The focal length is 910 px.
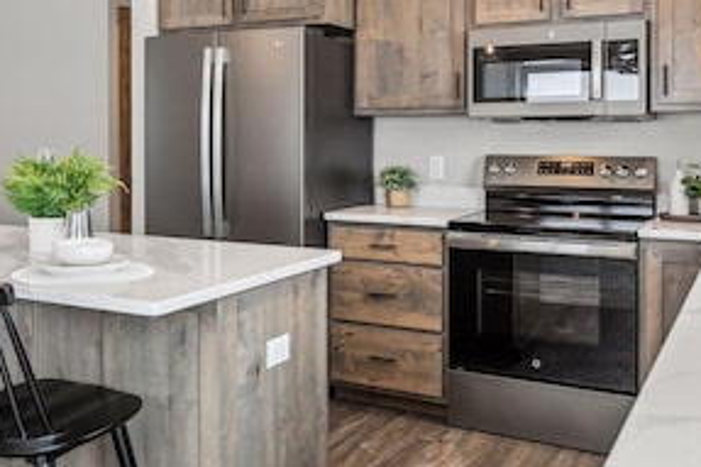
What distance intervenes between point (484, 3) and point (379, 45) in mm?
550

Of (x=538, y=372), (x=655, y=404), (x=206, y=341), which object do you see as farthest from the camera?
(x=538, y=372)

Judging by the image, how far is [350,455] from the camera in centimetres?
371

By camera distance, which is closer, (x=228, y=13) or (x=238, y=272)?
(x=238, y=272)

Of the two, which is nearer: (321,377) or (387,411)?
(321,377)

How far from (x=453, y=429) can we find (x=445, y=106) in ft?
4.74

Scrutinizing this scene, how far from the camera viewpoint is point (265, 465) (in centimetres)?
258

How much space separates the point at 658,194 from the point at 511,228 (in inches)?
29.6

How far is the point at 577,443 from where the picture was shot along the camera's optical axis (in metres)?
3.90

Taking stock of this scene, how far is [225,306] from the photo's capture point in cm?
235

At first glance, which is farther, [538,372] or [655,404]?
[538,372]

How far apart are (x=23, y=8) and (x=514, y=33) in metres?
3.62

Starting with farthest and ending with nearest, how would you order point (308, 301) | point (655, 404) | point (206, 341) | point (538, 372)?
1. point (538, 372)
2. point (308, 301)
3. point (206, 341)
4. point (655, 404)

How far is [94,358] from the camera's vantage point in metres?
2.51

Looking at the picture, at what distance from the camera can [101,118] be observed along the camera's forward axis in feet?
18.9

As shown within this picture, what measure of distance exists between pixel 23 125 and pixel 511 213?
11.4ft

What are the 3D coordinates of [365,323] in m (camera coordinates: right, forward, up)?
(0.06, 4.25, -0.41)

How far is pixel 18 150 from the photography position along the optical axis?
6055mm

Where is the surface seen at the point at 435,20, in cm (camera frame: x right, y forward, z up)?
(40, 428, 100)

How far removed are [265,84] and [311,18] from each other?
1.31 feet

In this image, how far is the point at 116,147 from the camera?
5.85 meters

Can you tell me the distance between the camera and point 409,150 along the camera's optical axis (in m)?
4.76

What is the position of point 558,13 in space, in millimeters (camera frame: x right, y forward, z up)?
(892, 4029, 962)
